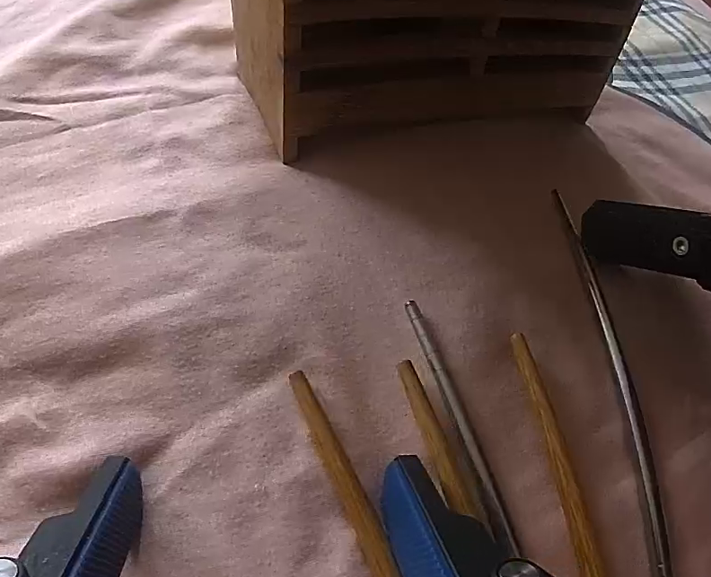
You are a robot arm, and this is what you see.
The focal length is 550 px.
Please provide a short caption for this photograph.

Slender sticks on pink fabric

How far back from the lens is pixel (291,451), in centimeters? Tell me briefly.

It's 12.2 cm away.

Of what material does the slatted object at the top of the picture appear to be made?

Wood

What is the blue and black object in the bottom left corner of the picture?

A gripper finger

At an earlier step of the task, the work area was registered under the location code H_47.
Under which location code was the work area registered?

The work area was registered under the location code H_47.

